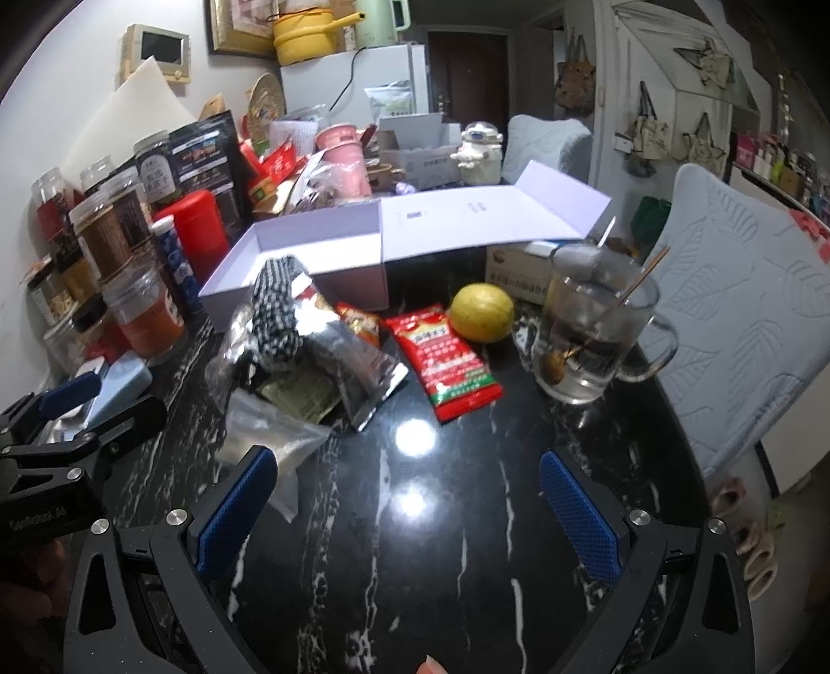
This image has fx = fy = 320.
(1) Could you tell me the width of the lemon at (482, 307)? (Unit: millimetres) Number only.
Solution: 58
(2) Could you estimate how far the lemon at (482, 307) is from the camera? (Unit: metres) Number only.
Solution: 0.267
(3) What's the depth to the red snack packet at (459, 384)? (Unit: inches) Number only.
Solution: 10.1
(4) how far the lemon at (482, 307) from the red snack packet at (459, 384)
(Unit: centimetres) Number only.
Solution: 6.9
